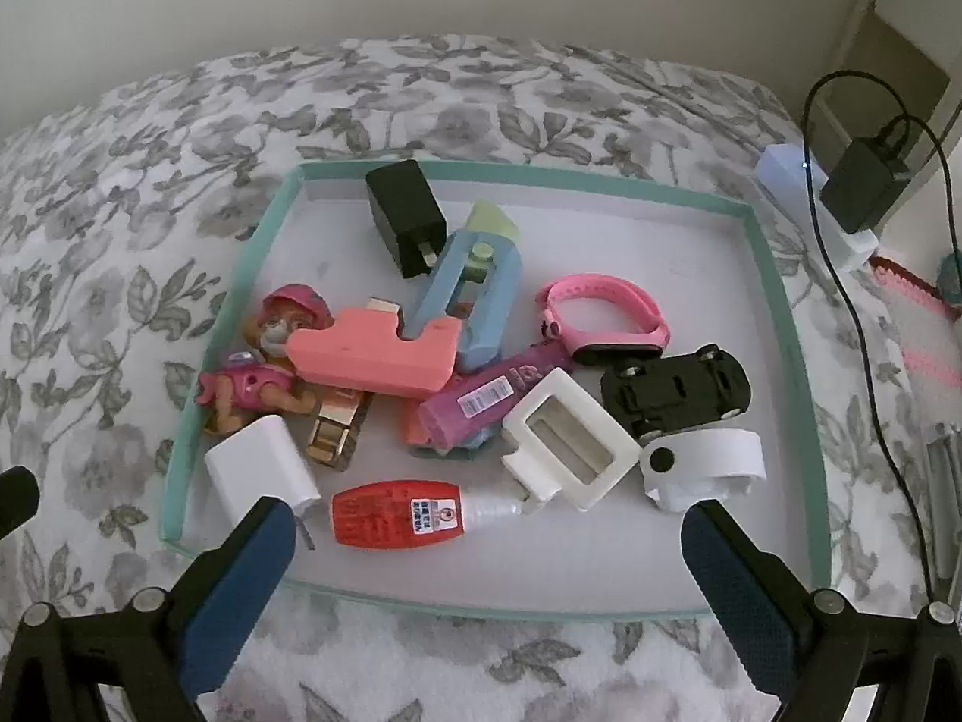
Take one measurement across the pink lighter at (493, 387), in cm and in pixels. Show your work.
Actual span ≈ 2.0 cm
Edge pixels: (482, 369), (507, 412)
Span in the image = √((507 - 482)² + (412 - 369)²) = 50 px
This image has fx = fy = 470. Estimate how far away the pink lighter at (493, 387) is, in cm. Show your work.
Depth = focal length × actual span / span in the image = 470 × 2.0 / 50 = 18.8 cm
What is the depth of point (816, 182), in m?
0.27
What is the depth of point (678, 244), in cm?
26.4
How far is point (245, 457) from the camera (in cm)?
16.7
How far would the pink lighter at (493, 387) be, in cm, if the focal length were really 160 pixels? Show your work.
Depth = focal length × actual span / span in the image = 160 × 2.0 / 50 = 6.4 cm
